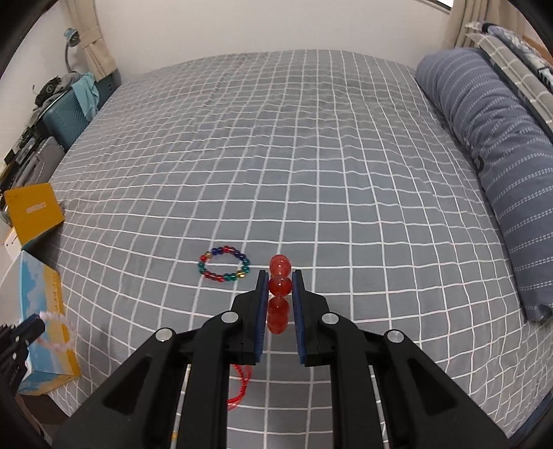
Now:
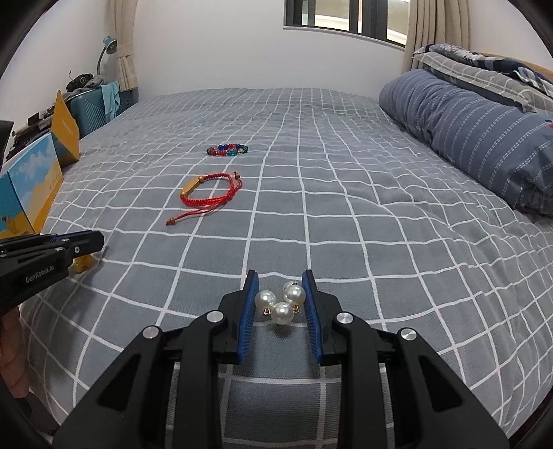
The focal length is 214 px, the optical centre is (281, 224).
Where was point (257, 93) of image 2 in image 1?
[259, 62]
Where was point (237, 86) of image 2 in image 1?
[234, 50]
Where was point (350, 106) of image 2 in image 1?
[381, 84]
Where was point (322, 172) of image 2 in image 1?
hidden
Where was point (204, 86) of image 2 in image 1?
[194, 55]
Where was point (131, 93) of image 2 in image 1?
[111, 77]
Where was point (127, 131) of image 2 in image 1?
[106, 152]
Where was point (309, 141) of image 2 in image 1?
[331, 214]
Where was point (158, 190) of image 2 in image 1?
hidden
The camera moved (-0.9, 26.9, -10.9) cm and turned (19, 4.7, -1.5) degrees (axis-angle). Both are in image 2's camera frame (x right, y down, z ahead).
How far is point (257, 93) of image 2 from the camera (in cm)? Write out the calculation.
Match in image 1: (259, 62)
Lens distortion: too large to triangulate
Depth ≈ 91.1 cm
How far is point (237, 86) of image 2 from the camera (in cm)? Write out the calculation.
Match in image 1: (234, 50)
Lens distortion: too large to triangulate
Depth ≈ 101.8 cm
